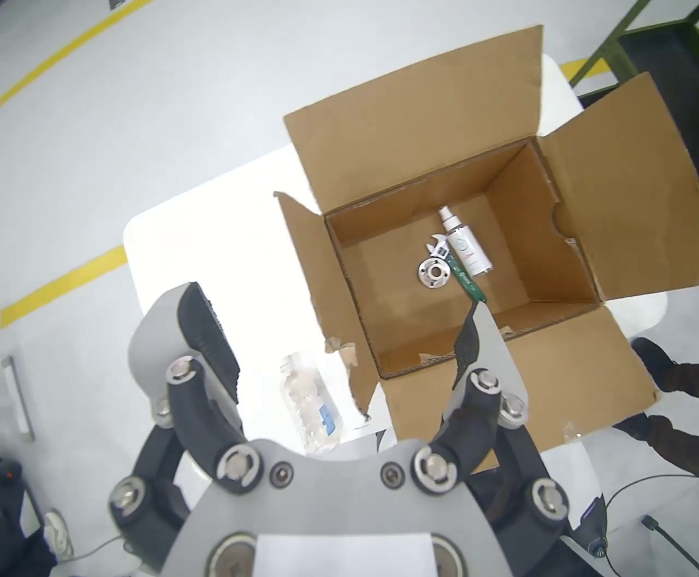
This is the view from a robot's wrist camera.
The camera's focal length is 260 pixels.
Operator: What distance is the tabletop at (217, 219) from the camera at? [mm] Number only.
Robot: 545
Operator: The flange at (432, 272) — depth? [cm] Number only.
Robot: 49.1
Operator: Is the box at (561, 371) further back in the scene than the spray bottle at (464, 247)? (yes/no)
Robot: no
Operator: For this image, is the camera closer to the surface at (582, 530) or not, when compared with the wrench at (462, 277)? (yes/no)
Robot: no
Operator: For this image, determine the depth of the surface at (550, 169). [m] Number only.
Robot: 0.335
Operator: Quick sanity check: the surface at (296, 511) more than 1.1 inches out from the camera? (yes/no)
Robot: yes
